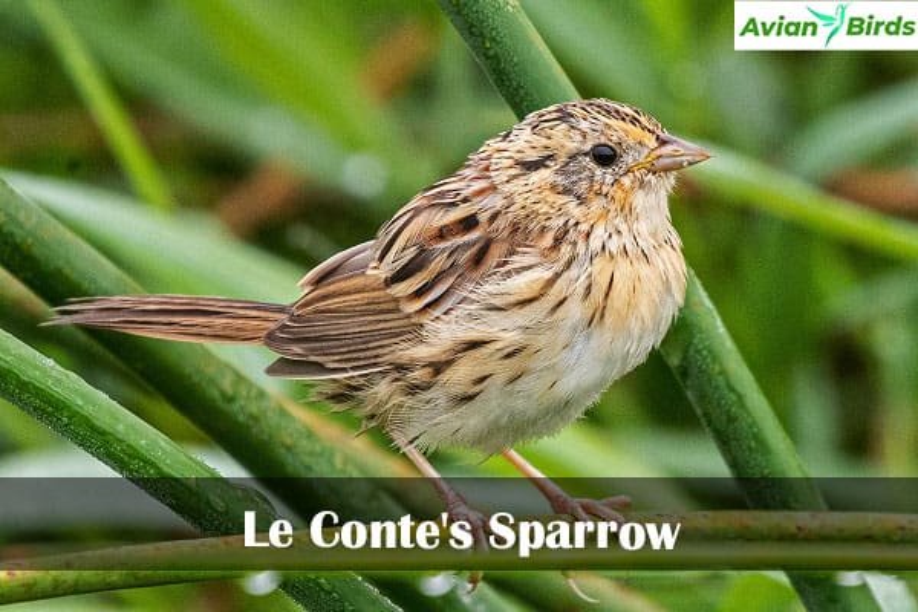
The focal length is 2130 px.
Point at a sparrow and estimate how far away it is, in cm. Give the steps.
Location: (479, 297)
Opposite edges: (57, 320), (709, 155)
Apparent size = √((709 - 57)² + (320 - 155)²) = 673 px
Physical size ≈ 11.8 cm
Distance = focal length · physical size / apparent size = 2130 · 11.8 / 673 = 37.3 cm
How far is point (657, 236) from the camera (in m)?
0.373
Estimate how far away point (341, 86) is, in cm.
48.0
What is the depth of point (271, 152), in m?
0.491
